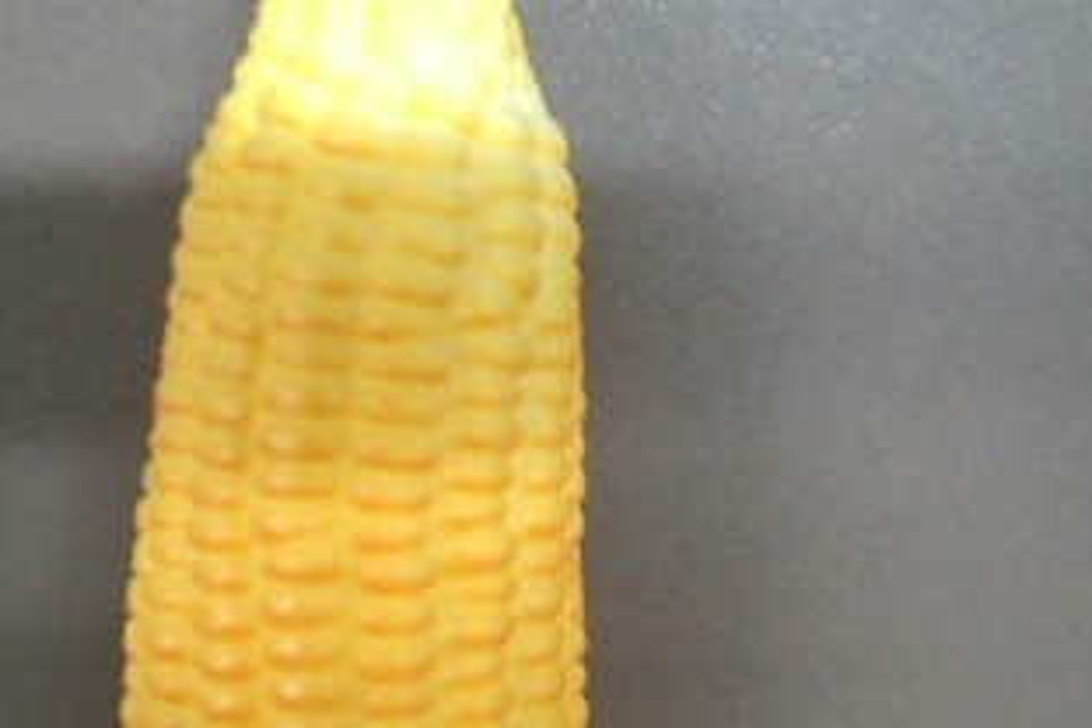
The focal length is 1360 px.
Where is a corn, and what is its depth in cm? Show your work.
Position in the image: (358, 659)
Opposite edges: (147, 475), (577, 478)
Span in pixels = sqrt((577 - 147)^2 + (478 - 475)^2) = 430 px
Real span: about 4.1 cm
Depth = focal length * real span / span in pixels = 1360 * 4.1 / 430 = 13.0 cm
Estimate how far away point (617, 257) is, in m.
0.155
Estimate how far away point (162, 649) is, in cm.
12.7
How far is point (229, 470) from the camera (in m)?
0.124
